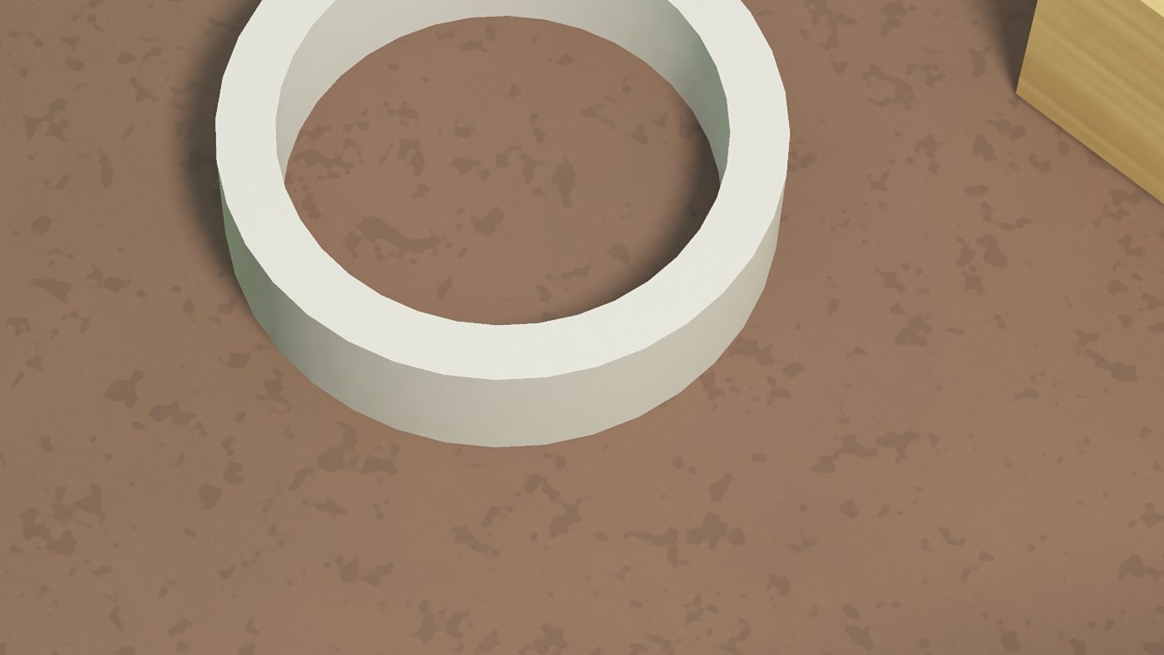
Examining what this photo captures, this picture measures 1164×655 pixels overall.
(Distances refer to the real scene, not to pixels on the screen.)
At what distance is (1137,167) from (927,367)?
53mm

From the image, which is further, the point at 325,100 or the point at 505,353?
the point at 325,100

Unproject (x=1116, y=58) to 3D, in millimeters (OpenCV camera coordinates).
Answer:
(90, -45, 619)

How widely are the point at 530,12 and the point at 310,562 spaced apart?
11.3 cm

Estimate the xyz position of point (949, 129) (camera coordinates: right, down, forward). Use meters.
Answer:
(0.064, -0.035, 0.647)

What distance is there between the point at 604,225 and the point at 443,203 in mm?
28

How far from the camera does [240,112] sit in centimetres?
61.7

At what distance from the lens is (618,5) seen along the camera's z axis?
2.109 ft

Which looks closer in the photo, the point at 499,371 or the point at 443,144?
the point at 499,371

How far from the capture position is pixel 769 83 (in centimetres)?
62.2

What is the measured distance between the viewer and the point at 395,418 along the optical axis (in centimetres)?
61.2

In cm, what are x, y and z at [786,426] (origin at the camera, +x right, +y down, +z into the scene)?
(3.4, 1.7, 61.8)

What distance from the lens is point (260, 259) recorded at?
60.3cm

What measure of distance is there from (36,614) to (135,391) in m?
0.043

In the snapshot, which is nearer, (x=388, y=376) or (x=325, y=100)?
(x=388, y=376)

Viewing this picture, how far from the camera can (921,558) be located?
0.607 metres

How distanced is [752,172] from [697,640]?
0.079m

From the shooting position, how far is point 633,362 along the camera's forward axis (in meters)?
0.600

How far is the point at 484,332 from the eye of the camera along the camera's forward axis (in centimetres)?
59.8

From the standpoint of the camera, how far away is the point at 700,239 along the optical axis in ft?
1.991

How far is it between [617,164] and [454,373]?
0.214 ft
